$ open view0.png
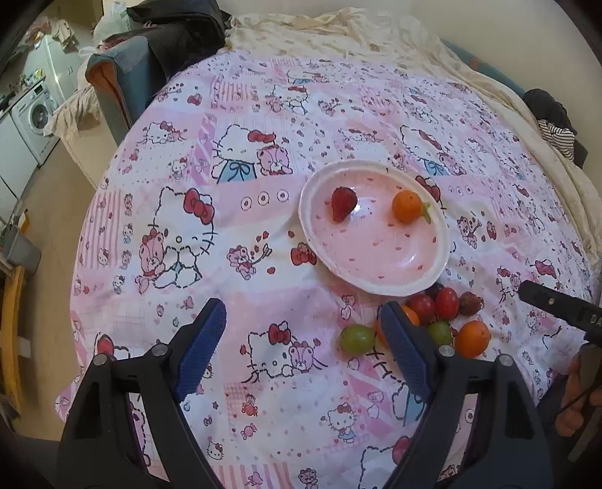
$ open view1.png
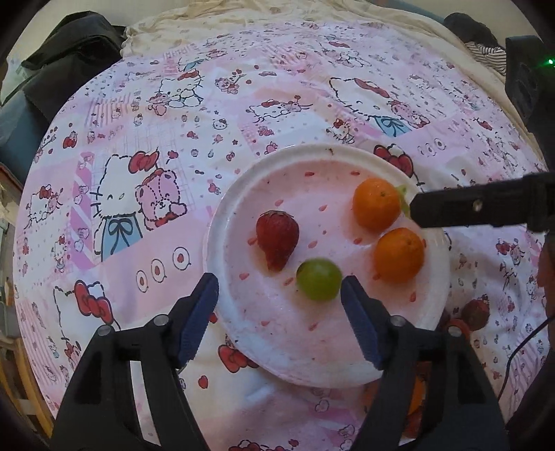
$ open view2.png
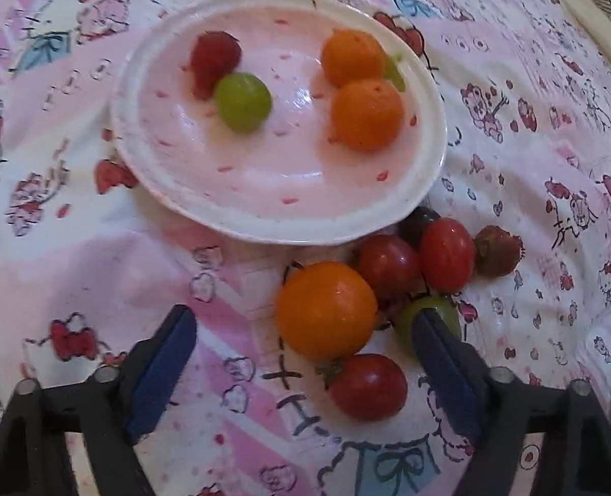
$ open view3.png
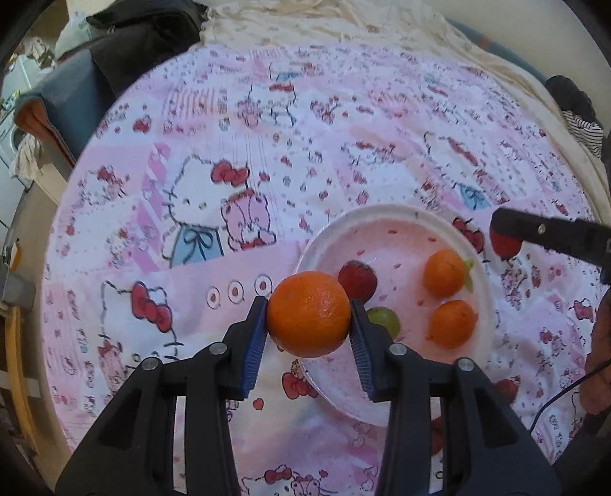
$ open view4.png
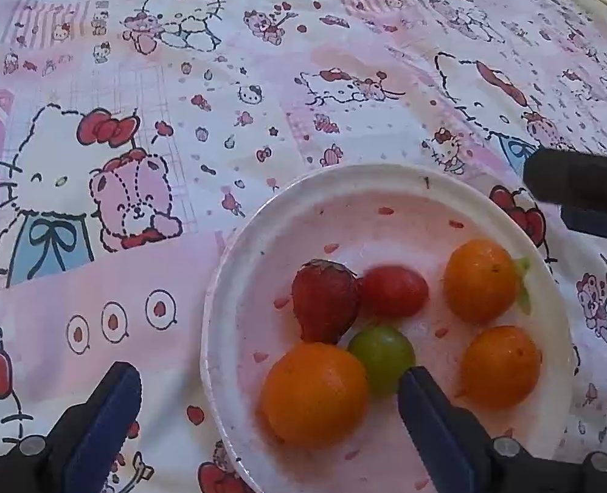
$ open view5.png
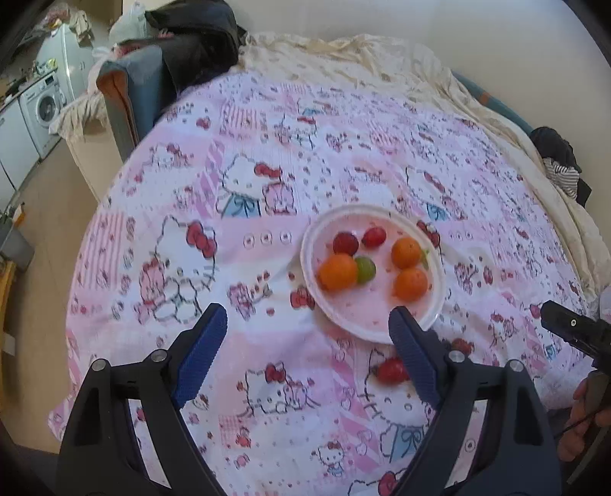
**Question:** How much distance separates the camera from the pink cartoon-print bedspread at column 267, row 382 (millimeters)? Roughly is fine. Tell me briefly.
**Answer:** Estimated at 188 millimetres.

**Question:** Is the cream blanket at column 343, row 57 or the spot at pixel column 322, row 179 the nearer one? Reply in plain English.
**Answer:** The spot at pixel column 322, row 179, by the look of it.

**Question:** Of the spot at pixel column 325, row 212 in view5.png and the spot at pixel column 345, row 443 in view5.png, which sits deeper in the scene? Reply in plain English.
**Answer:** Looks like the spot at pixel column 325, row 212 in view5.png.

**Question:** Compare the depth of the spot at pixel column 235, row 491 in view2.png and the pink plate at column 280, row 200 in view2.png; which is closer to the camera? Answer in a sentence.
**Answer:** It looks like the spot at pixel column 235, row 491 in view2.png is nearer.

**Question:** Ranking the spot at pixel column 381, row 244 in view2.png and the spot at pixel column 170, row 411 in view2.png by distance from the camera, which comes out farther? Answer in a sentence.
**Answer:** The spot at pixel column 381, row 244 in view2.png is farther.

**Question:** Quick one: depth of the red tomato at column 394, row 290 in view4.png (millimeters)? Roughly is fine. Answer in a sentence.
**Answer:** I'd estimate 176 millimetres.

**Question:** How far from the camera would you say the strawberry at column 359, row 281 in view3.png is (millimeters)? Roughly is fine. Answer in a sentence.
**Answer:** I'd say 178 millimetres.

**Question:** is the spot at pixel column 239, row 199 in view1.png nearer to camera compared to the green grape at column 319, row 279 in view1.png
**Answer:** nope

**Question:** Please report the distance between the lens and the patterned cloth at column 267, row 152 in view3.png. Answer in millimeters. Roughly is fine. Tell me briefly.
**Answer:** Depth: 250 millimetres.

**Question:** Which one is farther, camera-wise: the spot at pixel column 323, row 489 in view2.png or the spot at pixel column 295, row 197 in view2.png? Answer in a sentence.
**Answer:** I'd go with the spot at pixel column 295, row 197 in view2.png.

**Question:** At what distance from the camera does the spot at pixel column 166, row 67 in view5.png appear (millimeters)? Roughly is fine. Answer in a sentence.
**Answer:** It's about 346 millimetres away.

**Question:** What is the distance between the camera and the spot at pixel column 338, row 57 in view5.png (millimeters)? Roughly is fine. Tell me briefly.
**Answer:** About 973 millimetres.

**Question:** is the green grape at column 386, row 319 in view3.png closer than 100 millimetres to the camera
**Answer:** nope

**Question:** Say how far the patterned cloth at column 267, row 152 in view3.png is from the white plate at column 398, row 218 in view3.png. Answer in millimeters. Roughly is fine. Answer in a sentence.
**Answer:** The distance is about 157 millimetres.

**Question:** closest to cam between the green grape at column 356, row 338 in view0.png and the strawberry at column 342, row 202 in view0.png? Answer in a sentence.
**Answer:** The green grape is in front.

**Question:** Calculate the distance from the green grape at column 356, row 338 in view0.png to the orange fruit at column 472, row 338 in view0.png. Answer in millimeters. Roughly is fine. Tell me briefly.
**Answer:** Roughly 133 millimetres in a straight line.

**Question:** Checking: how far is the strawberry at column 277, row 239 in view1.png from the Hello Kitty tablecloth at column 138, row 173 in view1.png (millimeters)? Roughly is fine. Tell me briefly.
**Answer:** Approximately 160 millimetres.

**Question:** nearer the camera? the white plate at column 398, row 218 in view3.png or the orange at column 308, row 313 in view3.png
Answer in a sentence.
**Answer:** The orange sits closer.

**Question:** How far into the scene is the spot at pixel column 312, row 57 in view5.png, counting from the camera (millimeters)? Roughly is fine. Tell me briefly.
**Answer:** Maybe 908 millimetres.

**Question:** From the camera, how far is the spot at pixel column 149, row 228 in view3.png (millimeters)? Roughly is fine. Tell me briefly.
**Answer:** Depth: 188 millimetres.

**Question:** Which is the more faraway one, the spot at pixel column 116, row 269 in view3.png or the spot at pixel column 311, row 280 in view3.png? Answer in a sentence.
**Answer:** I think the spot at pixel column 116, row 269 in view3.png.

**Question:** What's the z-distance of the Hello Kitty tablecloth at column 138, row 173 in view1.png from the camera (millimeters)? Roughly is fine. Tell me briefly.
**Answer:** Estimated at 183 millimetres.

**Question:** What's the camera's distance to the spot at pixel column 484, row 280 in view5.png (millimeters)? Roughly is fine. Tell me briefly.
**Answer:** 309 millimetres or so.

